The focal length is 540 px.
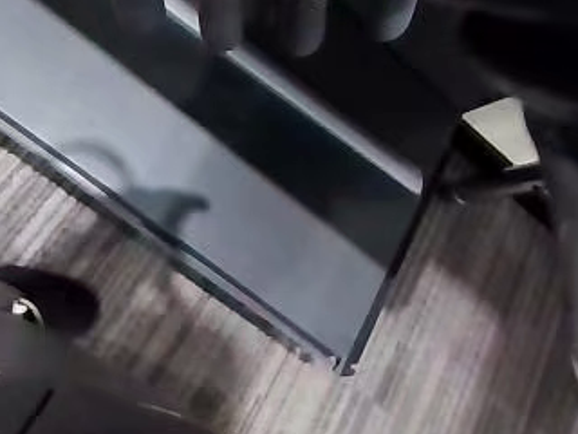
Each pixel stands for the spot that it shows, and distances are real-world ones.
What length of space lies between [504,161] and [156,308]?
47.6 centimetres

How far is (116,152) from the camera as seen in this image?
446 mm

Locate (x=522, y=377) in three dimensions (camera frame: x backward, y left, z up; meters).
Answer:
(-0.764, -0.318, -0.214)

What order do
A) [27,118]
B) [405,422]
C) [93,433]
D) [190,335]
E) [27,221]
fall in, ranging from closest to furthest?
[93,433], [27,118], [27,221], [190,335], [405,422]

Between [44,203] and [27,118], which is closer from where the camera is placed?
[27,118]

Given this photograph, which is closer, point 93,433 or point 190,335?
point 93,433

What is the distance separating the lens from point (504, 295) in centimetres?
76.9

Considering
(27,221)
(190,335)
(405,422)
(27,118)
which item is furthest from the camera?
(405,422)

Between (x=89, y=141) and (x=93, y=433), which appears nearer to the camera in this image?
(x=93, y=433)

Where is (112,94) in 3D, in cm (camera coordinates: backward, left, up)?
(-45.0, 14.6, 10.2)

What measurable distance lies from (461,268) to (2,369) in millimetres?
661

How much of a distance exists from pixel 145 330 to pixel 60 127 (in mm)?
233

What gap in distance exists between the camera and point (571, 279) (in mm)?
89

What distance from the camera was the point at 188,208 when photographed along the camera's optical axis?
1.527ft

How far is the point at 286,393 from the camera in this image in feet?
2.043

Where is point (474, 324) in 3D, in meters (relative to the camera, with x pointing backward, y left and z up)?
(-0.742, -0.247, -0.141)

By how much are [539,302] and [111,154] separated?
63.4cm

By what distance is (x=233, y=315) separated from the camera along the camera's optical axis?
1.999 feet

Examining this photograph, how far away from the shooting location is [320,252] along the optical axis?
510 millimetres

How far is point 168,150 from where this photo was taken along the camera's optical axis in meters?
0.464

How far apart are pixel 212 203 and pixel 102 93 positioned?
13.0 centimetres

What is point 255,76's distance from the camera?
50.4cm

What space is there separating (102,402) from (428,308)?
0.616 meters
